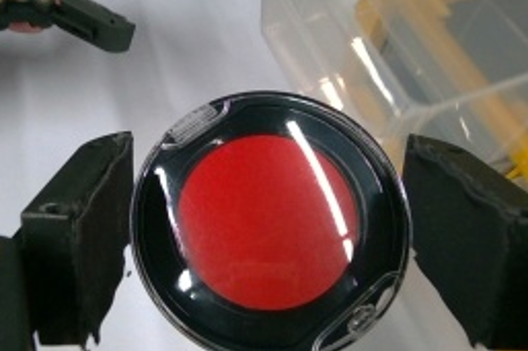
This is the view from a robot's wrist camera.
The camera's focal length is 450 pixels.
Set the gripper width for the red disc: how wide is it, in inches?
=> 1.3
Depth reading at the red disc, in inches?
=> 3.3
